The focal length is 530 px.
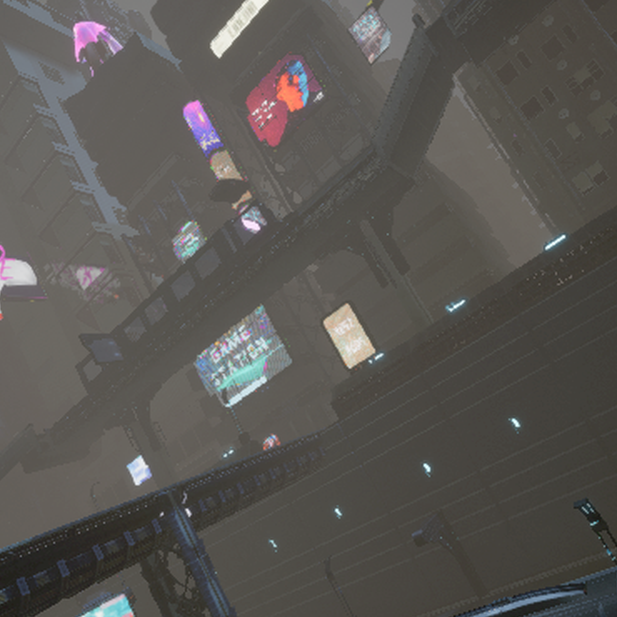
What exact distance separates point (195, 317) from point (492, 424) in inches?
846

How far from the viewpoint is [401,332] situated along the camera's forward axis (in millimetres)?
42400

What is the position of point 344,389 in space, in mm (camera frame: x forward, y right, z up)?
(32142, 2227, -5066)

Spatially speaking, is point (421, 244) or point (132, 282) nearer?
point (421, 244)

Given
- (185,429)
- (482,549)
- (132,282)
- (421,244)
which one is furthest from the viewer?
(132,282)

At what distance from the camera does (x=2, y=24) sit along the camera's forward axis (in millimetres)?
74341

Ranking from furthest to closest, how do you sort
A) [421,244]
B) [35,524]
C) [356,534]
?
[35,524] → [421,244] → [356,534]

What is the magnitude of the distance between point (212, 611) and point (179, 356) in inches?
978

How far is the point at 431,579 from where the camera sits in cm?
2862

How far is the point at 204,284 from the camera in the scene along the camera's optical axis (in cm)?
3779

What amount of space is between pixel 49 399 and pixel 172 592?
56.0 meters

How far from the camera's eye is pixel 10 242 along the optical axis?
7363 centimetres

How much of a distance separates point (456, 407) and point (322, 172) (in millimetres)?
25386

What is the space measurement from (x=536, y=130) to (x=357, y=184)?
512 inches

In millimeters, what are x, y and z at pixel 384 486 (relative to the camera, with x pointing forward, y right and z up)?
(30205, 4491, -10519)

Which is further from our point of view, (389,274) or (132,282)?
(132,282)

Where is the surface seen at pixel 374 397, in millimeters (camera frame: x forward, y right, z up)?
(31257, 3958, -5432)

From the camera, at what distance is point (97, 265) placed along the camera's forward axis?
66.0m

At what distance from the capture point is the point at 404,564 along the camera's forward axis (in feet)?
95.9

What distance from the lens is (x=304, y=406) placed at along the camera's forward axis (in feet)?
148

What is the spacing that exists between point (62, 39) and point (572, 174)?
2943 inches

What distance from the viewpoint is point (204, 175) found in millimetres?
55791

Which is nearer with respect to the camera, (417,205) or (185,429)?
(417,205)
